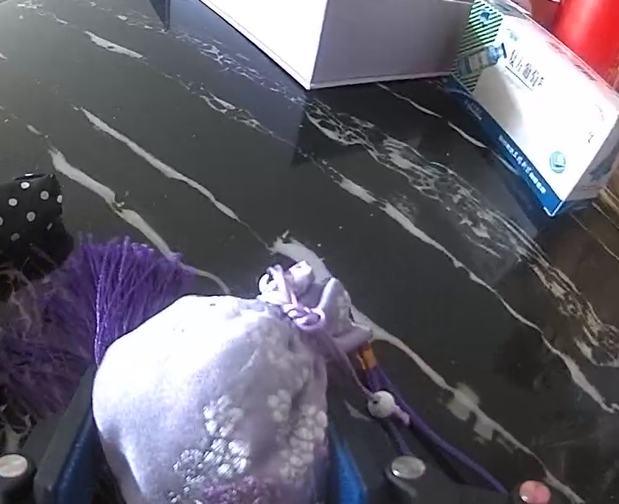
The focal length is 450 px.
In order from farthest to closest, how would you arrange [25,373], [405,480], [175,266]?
[175,266] > [25,373] > [405,480]

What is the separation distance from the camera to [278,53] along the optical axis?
0.832ft

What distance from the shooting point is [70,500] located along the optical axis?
0.217 feet

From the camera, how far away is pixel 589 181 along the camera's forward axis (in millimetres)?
212

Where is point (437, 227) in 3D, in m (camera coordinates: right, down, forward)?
(0.057, -0.011, 0.196)

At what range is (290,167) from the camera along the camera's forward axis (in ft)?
0.648

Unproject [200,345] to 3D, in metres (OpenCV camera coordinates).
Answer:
(-0.022, 0.019, 0.090)

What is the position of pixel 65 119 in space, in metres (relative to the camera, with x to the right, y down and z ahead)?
(-0.114, -0.065, 0.188)

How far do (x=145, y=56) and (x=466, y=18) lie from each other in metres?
0.210

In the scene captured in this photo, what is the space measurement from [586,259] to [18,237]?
0.866ft

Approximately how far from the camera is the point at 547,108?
8.45 inches

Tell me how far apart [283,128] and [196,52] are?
0.287ft

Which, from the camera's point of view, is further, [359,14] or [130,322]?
[359,14]

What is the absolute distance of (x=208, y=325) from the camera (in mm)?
93

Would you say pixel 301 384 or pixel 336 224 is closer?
pixel 301 384

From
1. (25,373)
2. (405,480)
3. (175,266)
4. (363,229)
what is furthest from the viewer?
(363,229)

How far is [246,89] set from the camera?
0.758 ft

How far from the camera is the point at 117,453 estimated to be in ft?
0.275

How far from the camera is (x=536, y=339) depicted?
171 millimetres

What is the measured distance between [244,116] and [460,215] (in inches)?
4.50

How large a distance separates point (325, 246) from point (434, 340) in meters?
0.054

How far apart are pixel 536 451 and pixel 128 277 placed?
0.158 meters
